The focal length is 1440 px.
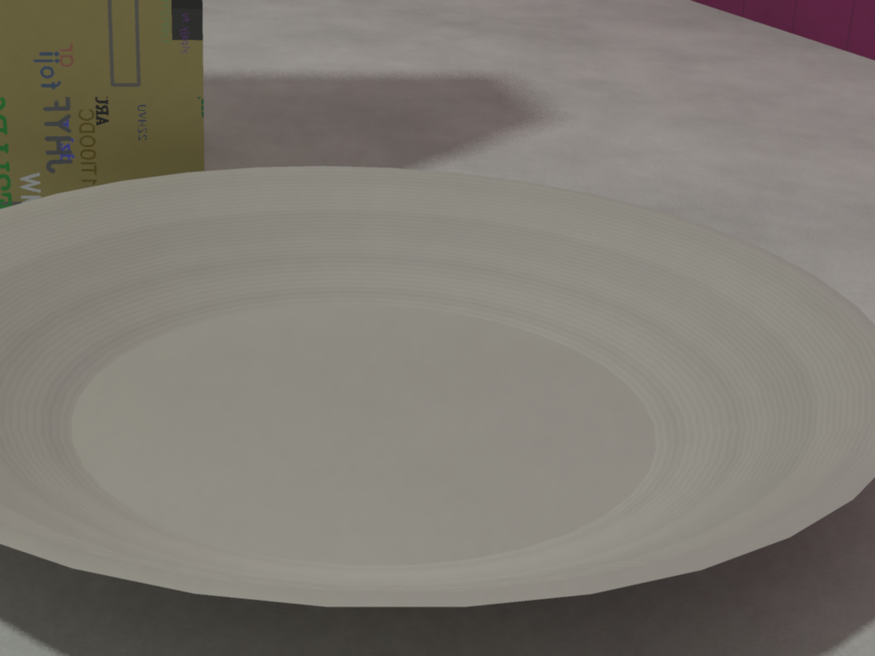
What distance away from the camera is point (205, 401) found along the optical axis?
0.888 feet

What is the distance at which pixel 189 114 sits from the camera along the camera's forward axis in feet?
1.153

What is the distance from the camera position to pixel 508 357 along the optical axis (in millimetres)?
297

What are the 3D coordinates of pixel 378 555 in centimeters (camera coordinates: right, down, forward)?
(-0.9, 3.5, 22.3)

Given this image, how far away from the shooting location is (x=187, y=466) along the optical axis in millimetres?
247

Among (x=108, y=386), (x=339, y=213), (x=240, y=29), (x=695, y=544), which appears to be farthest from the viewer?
(x=240, y=29)

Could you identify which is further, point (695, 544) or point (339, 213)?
point (339, 213)

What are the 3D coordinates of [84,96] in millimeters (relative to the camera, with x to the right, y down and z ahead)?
(-84, -55, 344)

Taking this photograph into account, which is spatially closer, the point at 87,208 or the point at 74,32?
the point at 87,208

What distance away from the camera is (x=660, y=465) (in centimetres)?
25.4

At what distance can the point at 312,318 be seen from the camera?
1.019 ft

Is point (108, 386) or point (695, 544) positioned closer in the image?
point (695, 544)

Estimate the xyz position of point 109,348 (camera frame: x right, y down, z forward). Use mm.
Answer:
(-66, 4, 288)

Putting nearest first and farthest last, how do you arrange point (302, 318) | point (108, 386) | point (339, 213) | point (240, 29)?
point (108, 386), point (302, 318), point (339, 213), point (240, 29)

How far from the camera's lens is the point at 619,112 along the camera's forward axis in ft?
1.681

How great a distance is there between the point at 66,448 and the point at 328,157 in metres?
0.208

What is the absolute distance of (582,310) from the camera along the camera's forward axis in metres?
0.312

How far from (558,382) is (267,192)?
92 millimetres

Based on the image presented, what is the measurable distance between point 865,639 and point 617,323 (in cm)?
10.4

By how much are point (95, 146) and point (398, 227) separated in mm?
78

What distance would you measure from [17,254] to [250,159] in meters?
0.145

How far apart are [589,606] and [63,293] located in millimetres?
134

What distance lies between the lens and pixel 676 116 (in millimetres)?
512
